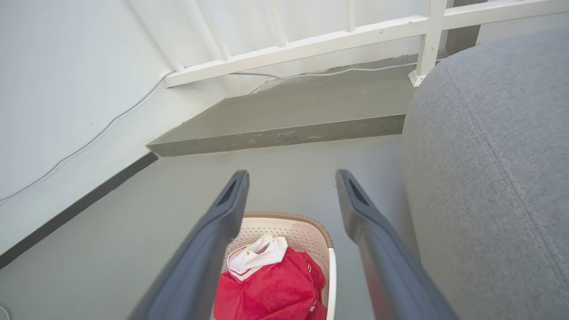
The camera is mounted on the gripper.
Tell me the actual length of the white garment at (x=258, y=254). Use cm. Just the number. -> 12.4
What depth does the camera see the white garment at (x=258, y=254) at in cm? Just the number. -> 39.1
